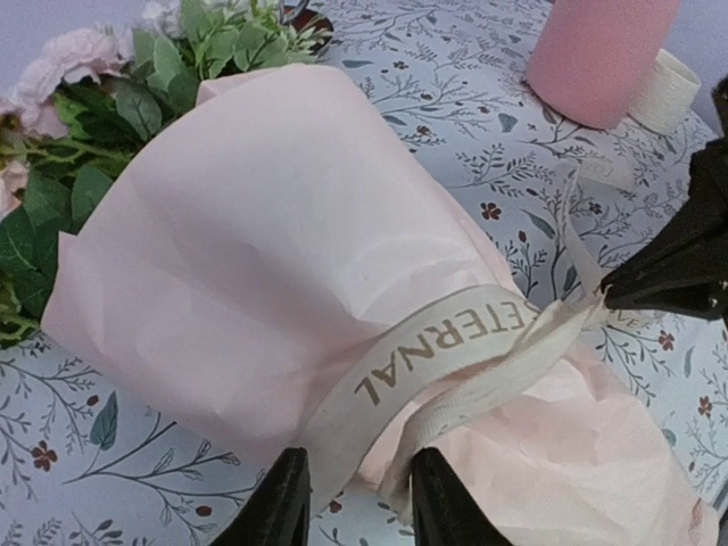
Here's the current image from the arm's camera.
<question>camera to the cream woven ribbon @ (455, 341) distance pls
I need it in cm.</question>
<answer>Estimated at 11 centimeters.</answer>
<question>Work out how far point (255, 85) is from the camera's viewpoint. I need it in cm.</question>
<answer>Close to 12 centimeters.</answer>
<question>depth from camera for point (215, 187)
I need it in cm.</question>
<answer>I'd say 11 centimeters.</answer>
